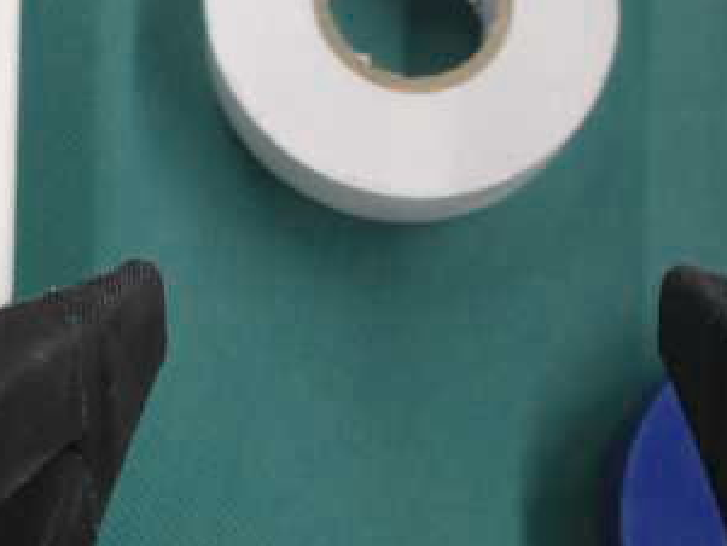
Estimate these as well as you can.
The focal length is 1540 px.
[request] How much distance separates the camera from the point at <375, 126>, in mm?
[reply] The camera is 271 mm from the point at <375, 126>.
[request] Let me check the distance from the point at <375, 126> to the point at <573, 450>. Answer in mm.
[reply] Just about 69 mm.
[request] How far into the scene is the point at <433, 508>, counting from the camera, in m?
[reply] About 0.277 m from the camera.
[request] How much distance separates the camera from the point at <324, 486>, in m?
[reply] I'd say 0.275 m.
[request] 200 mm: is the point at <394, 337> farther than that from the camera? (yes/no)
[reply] Yes
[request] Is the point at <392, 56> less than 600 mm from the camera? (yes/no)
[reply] Yes
